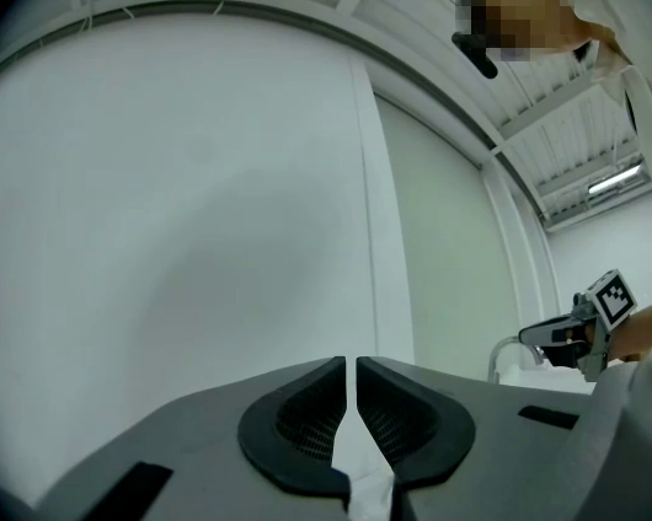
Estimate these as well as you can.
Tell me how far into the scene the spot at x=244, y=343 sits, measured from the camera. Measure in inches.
about 9.3 in

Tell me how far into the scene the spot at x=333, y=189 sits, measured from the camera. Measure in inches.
about 14.7 in

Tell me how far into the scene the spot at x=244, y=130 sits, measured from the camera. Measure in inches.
about 13.3 in

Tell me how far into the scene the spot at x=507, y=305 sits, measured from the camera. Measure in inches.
about 35.6 in

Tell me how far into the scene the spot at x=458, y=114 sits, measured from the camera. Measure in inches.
about 45.7 in

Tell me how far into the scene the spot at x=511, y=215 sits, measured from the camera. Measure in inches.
about 45.8 in

